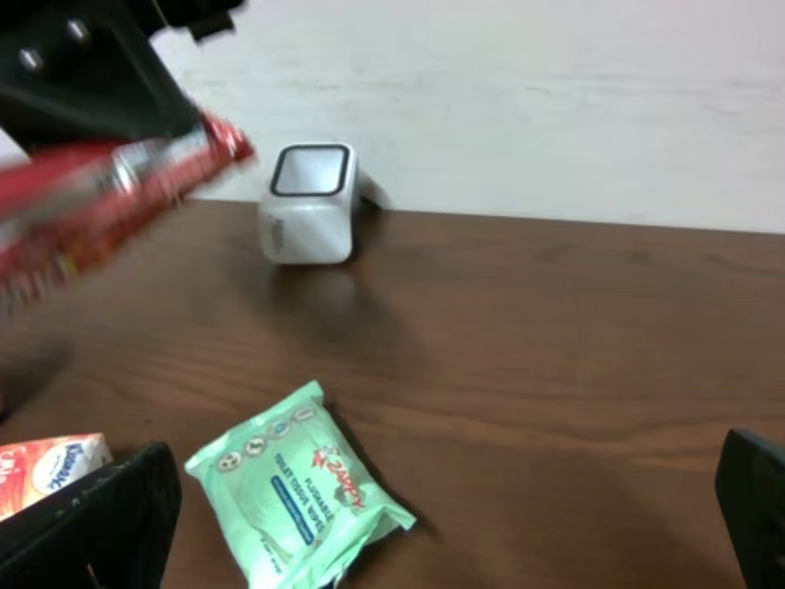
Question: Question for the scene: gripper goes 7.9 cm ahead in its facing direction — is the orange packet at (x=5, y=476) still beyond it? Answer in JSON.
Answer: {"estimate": true}

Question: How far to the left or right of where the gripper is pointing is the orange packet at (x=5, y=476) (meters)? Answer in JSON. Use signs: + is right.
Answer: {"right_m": -0.226}

